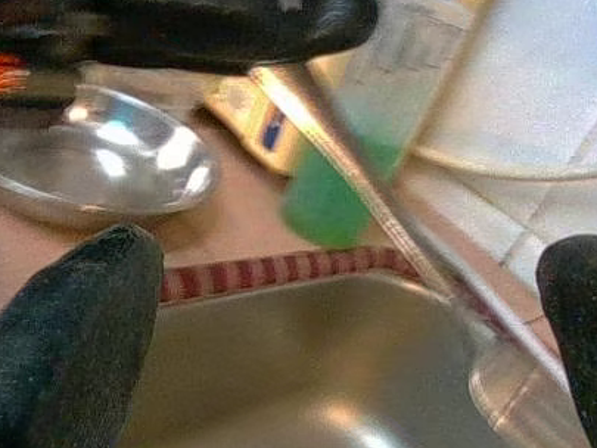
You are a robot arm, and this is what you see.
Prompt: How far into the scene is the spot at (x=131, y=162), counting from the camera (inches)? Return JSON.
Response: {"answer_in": 14.9}

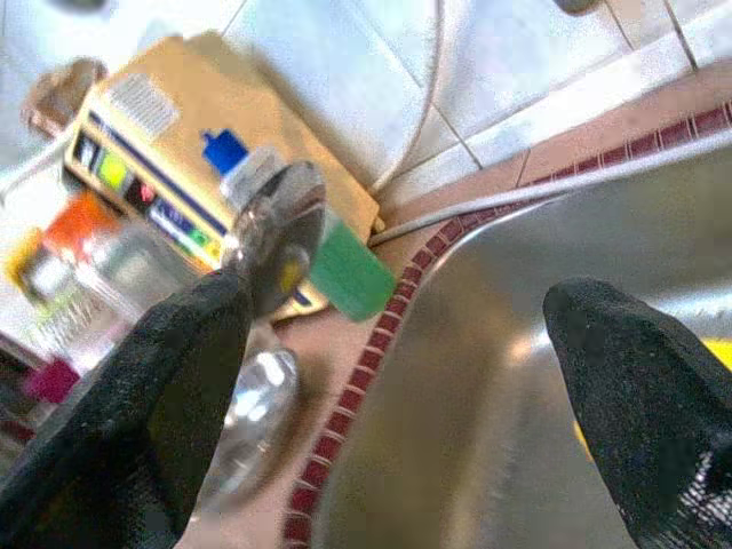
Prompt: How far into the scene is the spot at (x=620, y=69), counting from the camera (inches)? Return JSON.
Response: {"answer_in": 13.3}

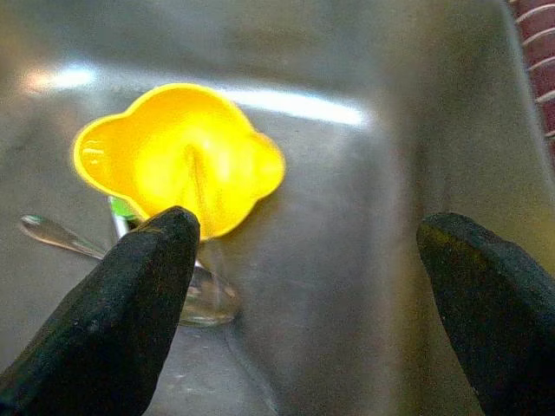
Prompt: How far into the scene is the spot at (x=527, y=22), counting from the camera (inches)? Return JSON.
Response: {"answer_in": 6.3}

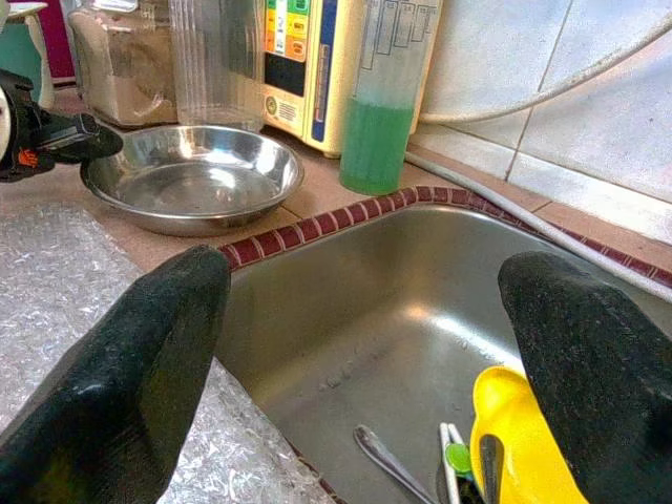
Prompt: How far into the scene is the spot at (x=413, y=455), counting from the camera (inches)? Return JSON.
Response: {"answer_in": 13.4}

